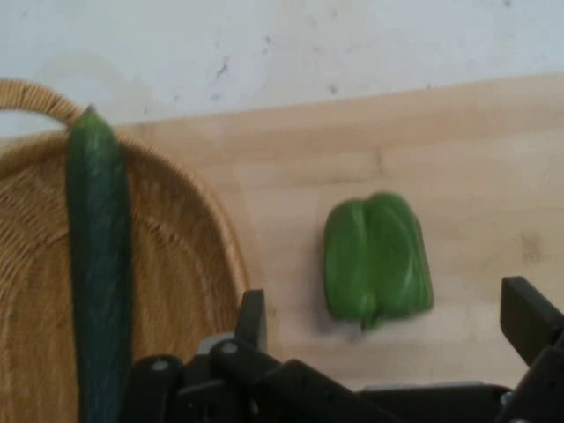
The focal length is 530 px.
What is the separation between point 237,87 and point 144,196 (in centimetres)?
11.8

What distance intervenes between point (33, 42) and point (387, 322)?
399mm

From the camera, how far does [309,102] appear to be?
0.427 meters

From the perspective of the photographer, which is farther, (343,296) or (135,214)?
(135,214)

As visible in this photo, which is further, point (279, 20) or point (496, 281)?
point (279, 20)

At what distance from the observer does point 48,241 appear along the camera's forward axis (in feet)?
1.402

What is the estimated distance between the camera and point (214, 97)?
1.457 feet

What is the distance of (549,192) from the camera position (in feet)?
1.230

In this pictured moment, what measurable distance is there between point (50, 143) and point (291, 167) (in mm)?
179

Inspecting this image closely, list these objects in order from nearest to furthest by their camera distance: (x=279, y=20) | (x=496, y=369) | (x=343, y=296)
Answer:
(x=343, y=296)
(x=496, y=369)
(x=279, y=20)

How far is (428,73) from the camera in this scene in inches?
16.34

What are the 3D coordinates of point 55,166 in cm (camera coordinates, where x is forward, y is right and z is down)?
(41.9, -17.7, -3.4)

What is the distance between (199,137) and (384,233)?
0.185 m

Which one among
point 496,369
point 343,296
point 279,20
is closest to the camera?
point 343,296

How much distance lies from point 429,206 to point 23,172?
31.0cm

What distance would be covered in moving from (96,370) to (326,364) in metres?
0.152

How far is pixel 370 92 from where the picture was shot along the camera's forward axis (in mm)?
420

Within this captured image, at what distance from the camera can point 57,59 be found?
1.585 ft

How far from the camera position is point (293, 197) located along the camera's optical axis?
408mm

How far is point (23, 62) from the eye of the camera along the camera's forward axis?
489 mm

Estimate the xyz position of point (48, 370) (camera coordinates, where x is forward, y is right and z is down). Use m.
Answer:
(0.403, -0.175, 0.120)

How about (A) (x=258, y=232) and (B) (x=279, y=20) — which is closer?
(A) (x=258, y=232)

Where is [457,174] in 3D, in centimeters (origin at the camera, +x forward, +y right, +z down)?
(39.0, 12.7, -2.6)
